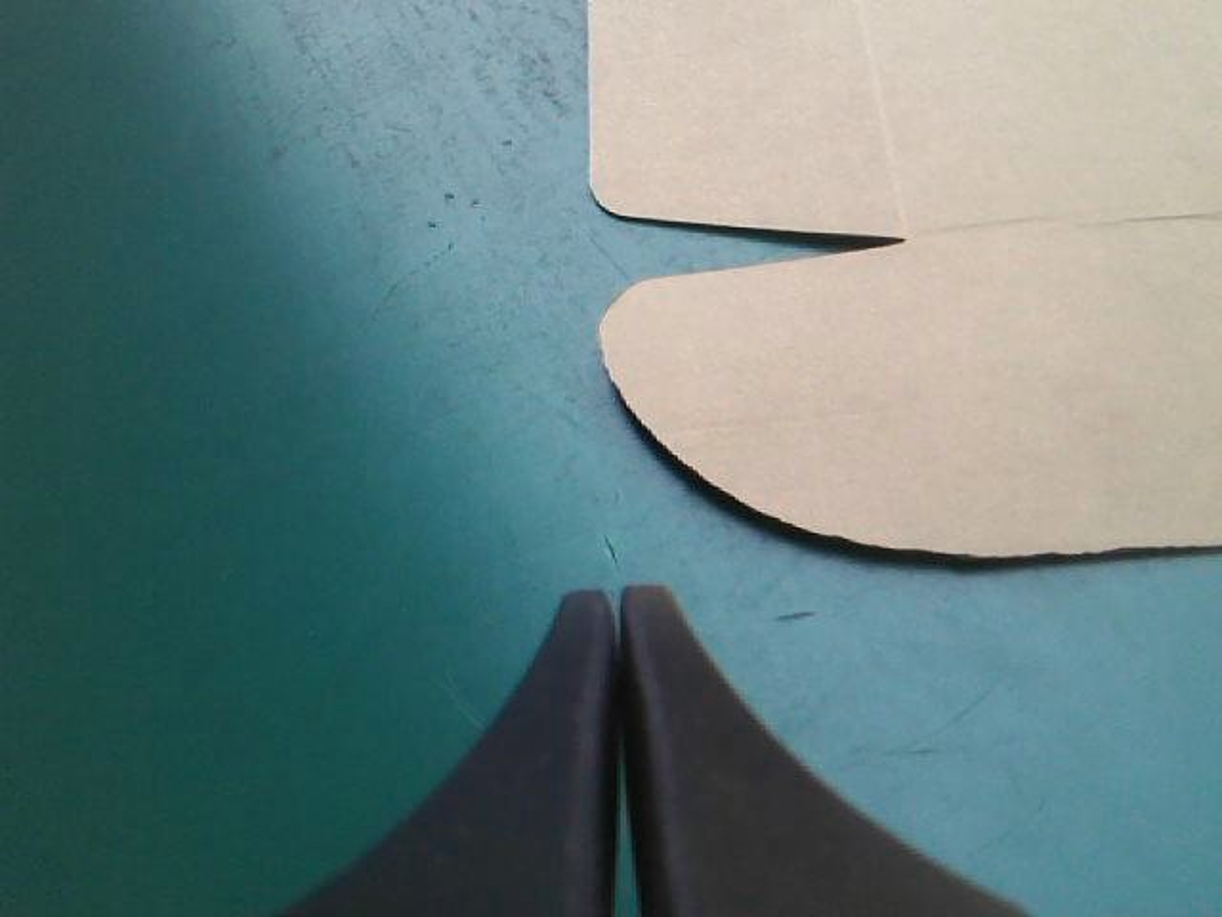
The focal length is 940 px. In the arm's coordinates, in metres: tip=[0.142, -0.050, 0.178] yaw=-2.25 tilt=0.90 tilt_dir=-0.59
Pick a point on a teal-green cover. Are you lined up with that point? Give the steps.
Teal-green cover: pixel (231, 480)
Going straight down, the gripper lands at: (673, 803)
Offset right in the image ~ -0.131 m
Offset up in the image ~ 0.100 m
Image right, in the arm's axes = (cos(yaw), sin(yaw)) = (cos(-2.25), sin(-2.25)) = (-0.628, -0.778)
Image up, in the arm's axes = (-sin(yaw), cos(yaw)) = (0.778, -0.628)
Move = offset right * image right + offset up * image up = -0.131 * (-0.628, -0.778) + 0.100 * (0.778, -0.628) = (0.160, 0.039) m
Target = tip + move = (0.142, -0.050) + (0.160, 0.039) = (0.302, -0.011) m
Length of the move = sqrt(0.160**2 + 0.039**2) = 0.165 m
Lined up (within 0.02 m)? 0.165 >= 0.02, so no
